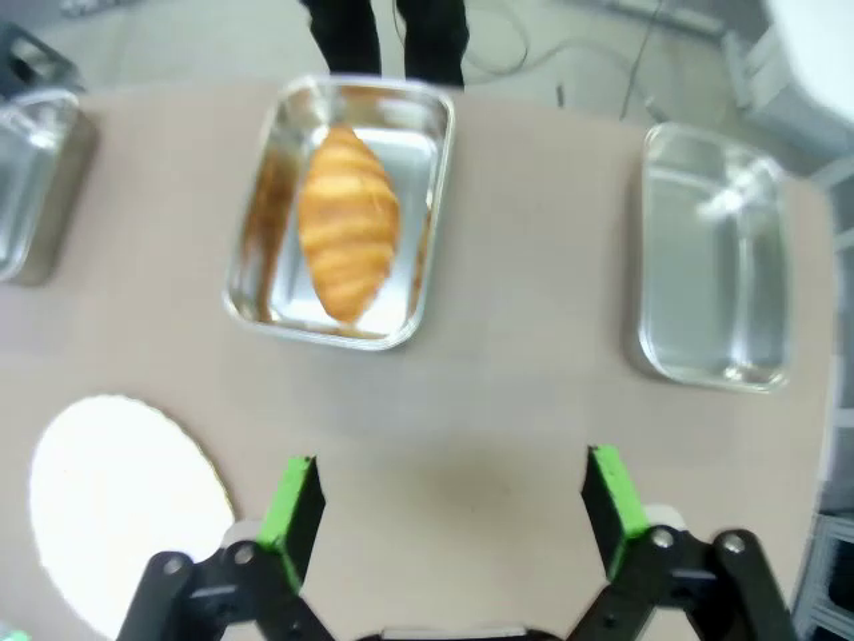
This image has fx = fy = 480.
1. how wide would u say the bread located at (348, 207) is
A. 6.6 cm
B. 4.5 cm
A
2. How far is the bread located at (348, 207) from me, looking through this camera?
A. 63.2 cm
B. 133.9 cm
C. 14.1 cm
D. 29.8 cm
D
